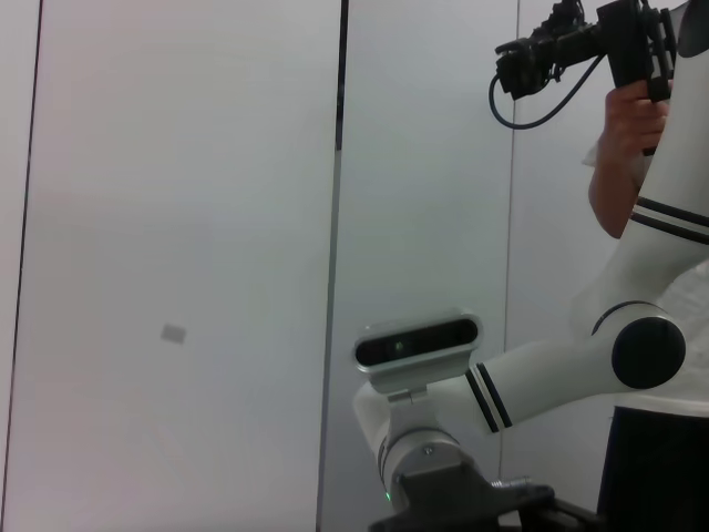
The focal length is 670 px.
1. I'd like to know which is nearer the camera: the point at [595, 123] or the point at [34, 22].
point at [34, 22]
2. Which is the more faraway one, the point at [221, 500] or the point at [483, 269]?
point at [483, 269]
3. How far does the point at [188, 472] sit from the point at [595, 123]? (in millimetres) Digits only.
1225
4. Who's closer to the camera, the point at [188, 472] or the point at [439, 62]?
point at [188, 472]
